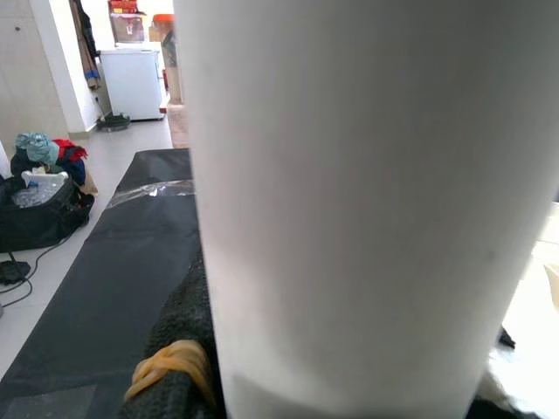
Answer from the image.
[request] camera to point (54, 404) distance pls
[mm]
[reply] 275 mm
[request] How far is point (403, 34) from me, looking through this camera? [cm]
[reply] 3.9 cm
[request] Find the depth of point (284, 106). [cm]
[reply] 4.5 cm
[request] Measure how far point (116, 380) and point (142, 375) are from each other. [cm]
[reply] 27.9 cm
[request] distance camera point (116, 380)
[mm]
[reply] 292 mm
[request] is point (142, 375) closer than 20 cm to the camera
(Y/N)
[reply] Y
